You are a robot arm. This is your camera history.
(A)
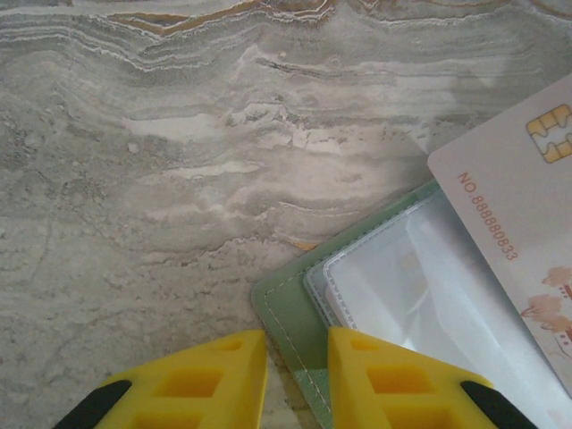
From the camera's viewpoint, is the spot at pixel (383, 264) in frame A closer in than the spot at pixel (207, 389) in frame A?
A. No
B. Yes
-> A
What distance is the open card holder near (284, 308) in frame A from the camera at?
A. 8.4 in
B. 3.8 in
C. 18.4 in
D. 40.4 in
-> B
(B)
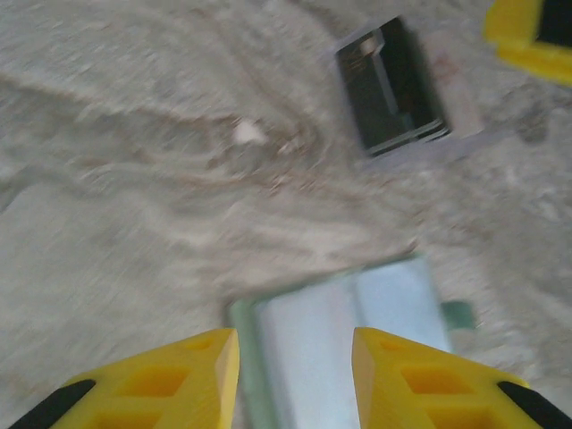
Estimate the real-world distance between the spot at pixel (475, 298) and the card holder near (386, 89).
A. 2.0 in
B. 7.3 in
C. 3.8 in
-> B
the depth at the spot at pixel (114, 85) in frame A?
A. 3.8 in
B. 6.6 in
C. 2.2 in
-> A
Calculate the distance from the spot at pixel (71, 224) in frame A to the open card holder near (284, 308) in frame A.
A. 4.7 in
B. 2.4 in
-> B
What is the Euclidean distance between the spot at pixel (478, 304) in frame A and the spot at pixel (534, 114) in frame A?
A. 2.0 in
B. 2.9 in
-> A
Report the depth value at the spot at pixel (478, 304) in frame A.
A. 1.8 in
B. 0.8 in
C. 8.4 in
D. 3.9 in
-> D
